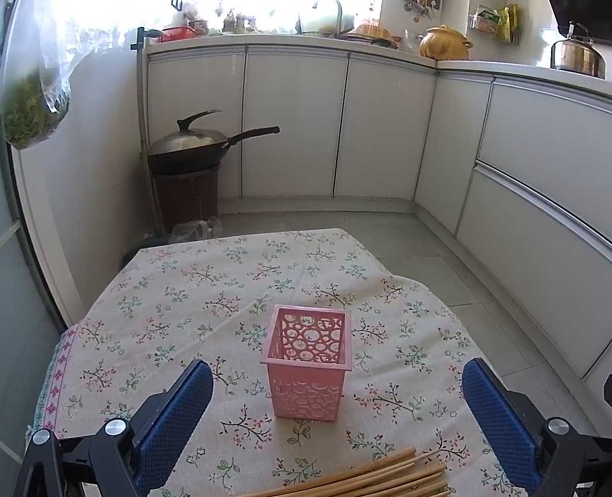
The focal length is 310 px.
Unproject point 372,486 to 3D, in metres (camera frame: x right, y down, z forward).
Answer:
(0.057, 0.223, 0.221)

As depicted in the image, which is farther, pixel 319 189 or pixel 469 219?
pixel 319 189

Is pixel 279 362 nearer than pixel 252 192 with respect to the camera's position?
Yes

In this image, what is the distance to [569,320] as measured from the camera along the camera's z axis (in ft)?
1.822

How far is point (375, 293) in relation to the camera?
492 millimetres

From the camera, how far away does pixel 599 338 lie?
0.448m

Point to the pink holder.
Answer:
(307, 361)

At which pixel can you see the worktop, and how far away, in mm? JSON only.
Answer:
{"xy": [180, 300], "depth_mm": 447}

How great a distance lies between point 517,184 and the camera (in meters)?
0.755

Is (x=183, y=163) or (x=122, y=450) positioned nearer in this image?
(x=122, y=450)

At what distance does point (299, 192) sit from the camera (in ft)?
4.447

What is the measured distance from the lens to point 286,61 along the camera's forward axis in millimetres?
1050

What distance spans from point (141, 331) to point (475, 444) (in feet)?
1.516

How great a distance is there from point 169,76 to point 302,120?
58.5 cm

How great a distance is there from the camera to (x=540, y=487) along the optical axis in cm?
3.5

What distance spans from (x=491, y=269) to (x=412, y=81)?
852mm

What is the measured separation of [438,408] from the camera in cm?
30.0

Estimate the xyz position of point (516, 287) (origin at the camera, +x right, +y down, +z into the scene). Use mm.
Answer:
(640, 108, 778)

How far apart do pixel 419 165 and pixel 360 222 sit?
1.313 ft
